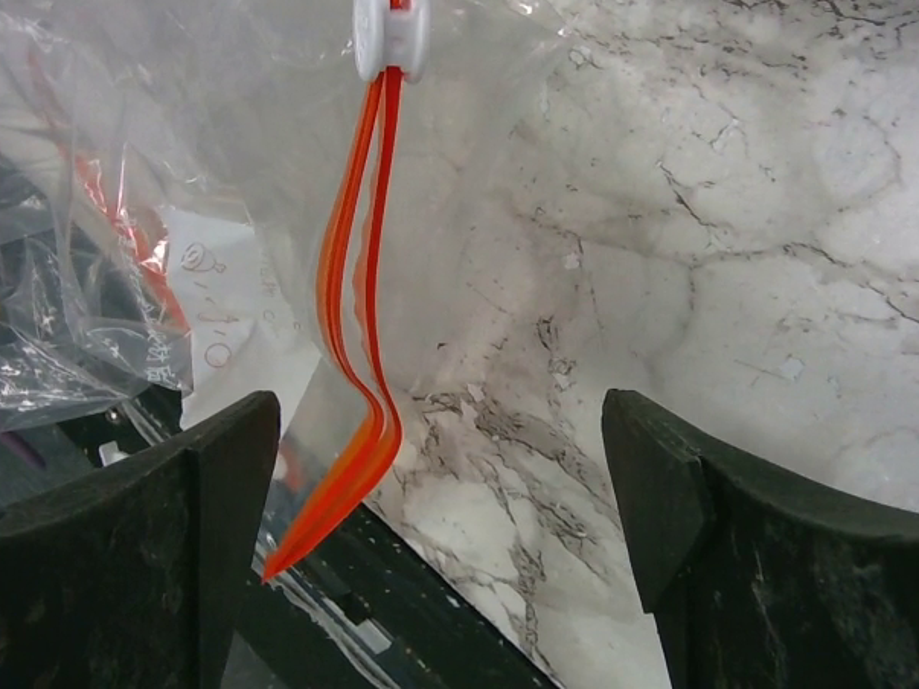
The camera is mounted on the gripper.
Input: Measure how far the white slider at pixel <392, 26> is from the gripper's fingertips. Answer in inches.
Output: Looks like 3.5 in.
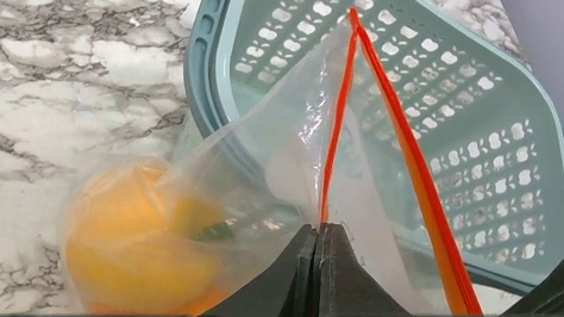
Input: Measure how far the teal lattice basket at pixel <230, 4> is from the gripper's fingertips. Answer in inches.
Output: Looks like 5.3 in.
